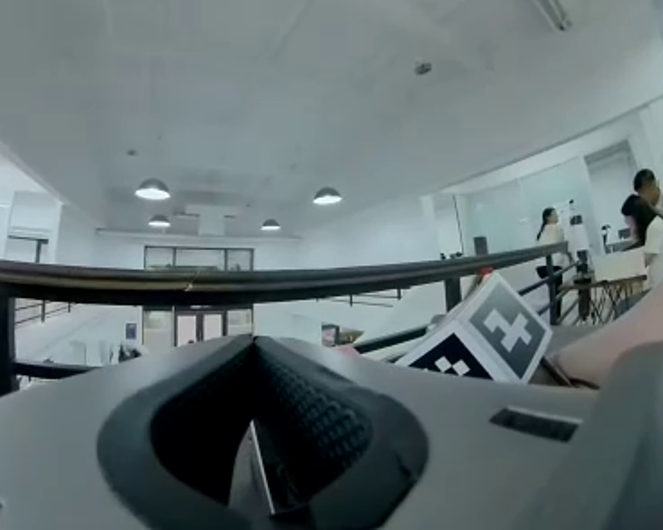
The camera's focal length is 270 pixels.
Range to the spot at pixel (455, 22)? In m, please. Number only.
2.37
From this vantage point, how far off is the spot at pixel (437, 142)? In m, please. Number only.
4.04
Need the camera-distance difference: the spot at pixel (144, 96) minus the spot at pixel (448, 261). In m, please. Number only.
1.61
Next, the distance between the spot at pixel (268, 169) and the spot at pixel (437, 142). In m, please. Number only.
3.49
Find out if the spot at pixel (268, 169) is farther than 2.6 m from the camera
yes
